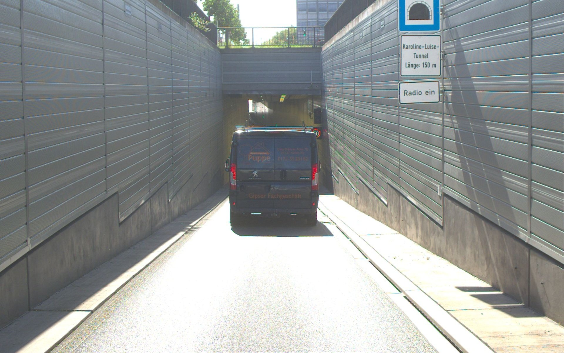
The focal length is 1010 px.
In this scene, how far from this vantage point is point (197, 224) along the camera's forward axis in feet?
73.6

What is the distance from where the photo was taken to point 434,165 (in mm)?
16160

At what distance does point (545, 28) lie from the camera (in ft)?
30.7

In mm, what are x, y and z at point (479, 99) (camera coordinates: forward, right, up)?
(12448, 2462, 904)

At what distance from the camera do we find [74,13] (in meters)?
11.7

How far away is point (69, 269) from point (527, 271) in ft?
16.5

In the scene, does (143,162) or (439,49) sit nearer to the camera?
(439,49)

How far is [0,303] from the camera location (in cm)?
851

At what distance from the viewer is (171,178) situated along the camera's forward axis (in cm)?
2218

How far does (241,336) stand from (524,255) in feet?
10.8

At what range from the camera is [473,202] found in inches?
511

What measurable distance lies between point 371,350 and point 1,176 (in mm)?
3408

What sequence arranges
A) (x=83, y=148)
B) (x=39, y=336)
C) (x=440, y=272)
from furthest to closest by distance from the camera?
(x=440, y=272) > (x=83, y=148) > (x=39, y=336)

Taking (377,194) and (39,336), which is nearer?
(39,336)

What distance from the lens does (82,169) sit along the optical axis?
12156mm

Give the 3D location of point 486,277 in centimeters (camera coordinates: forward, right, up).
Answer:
(1219, 250, -126)

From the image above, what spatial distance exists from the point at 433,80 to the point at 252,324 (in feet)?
19.9

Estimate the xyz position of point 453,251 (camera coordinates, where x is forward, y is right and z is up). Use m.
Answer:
(14.39, 2.48, -1.12)

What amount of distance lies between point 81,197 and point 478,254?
196 inches

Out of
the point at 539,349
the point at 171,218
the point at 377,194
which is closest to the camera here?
the point at 539,349

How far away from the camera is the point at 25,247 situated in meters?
9.34

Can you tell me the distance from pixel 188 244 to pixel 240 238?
1823mm
